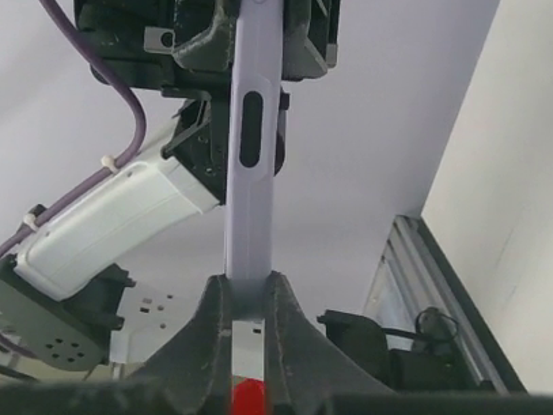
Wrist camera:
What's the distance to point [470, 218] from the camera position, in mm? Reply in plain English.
Point [470, 218] is at a depth of 575 millimeters.
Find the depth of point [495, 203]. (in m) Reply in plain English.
Measured from the camera, point [495, 203] is 0.530 meters away.
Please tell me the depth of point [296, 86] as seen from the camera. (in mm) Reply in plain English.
The camera is separated from point [296, 86] by 717 millimeters.
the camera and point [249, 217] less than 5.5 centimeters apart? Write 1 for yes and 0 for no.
0
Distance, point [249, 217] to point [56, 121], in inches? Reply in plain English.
Point [249, 217] and point [56, 121] sit about 26.3 inches from each other.
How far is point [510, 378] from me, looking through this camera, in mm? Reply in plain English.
The z-distance from the camera to point [510, 378] is 451 millimeters.
